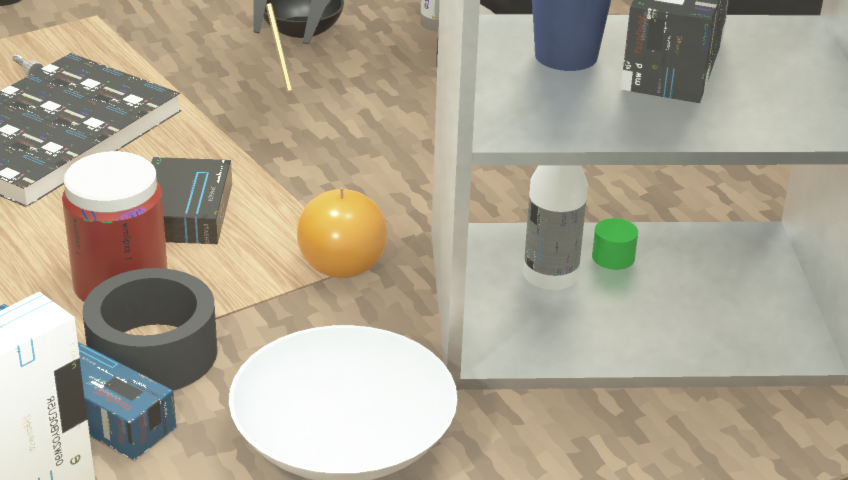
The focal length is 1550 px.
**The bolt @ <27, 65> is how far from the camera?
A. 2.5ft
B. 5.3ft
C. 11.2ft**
B

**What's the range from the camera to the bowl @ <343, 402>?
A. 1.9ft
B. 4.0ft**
B

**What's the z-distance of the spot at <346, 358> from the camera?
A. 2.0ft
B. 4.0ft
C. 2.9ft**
B

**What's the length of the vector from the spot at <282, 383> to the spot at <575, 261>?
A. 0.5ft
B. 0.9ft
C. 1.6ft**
B

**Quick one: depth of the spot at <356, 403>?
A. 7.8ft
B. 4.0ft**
B

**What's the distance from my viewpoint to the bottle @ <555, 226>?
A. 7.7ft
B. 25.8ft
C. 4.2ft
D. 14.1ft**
C

